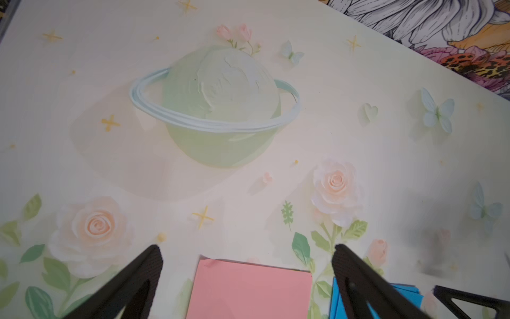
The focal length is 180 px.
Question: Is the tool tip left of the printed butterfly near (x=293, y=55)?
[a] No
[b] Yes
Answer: b

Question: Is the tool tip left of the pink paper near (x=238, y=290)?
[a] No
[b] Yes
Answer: a

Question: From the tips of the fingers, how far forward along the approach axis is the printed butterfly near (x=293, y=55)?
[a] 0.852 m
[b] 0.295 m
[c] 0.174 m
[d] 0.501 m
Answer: b

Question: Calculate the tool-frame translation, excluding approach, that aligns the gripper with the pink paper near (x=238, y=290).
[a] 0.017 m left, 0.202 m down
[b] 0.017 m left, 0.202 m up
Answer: a

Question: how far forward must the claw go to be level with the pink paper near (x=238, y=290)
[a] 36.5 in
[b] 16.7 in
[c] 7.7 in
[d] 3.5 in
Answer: d

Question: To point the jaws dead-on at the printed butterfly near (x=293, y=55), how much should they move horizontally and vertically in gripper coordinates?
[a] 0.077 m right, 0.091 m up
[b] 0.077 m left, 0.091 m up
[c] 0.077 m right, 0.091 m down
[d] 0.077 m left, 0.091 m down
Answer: a

